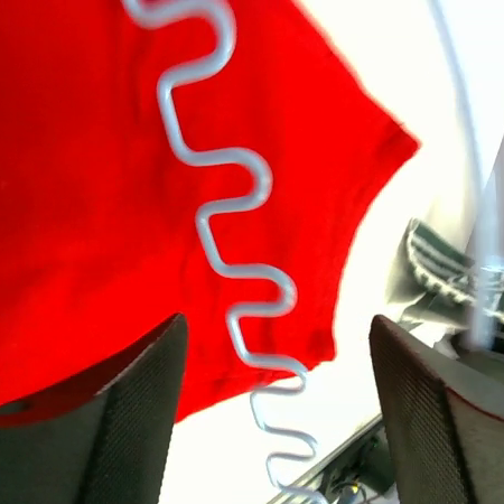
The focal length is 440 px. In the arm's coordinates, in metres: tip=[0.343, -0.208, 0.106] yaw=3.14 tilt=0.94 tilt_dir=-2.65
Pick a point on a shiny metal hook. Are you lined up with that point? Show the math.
Shiny metal hook: at (155, 16)
Where the gripper would land if it went straight down: (142, 259)
Error right in the image ≈ 0.018 m
Error up in the image ≈ 0.094 m
Image right, in the arm's axes = (cos(yaw), sin(yaw)) = (cos(3.14), sin(3.14)) = (-1.000, 0.002)
Image up, in the arm's axes = (-sin(yaw), cos(yaw)) = (-0.002, -1.000)
Move = error right · image right + error up · image up = 0.018 · (-1.000, 0.002) + 0.094 · (-0.002, -1.000) = (-0.018, -0.094) m
Target = tip + move = (0.343, -0.208) + (-0.018, -0.094) = (0.325, -0.302) m
Distance to move = √((-0.018)² + (-0.094)²) = 0.096 m
Lined up (within 0.02 m)? 0.096 ≥ 0.02, so no
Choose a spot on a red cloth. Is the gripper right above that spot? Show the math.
Red cloth: at (65, 249)
Where the gripper would land if it went straight down: (142, 259)
Error right in the image ≈ -0.031 m
Error up in the image ≈ 0.016 m
Image right, in the arm's axes = (cos(yaw), sin(yaw)) = (cos(3.14), sin(3.14)) = (-1.000, 0.002)
Image up, in the arm's axes = (-sin(yaw), cos(yaw)) = (-0.002, -1.000)
Move = error right · image right + error up · image up = -0.031 · (-1.000, 0.002) + 0.016 · (-0.002, -1.000) = (0.031, -0.016) m
Target = tip + move = (0.343, -0.208) + (0.031, -0.016) = (0.374, -0.224) m
Distance to move = √(0.031² + (-0.016)²) = 0.035 m
Lined up (within 0.02 m)? 0.035 ≥ 0.02, so no
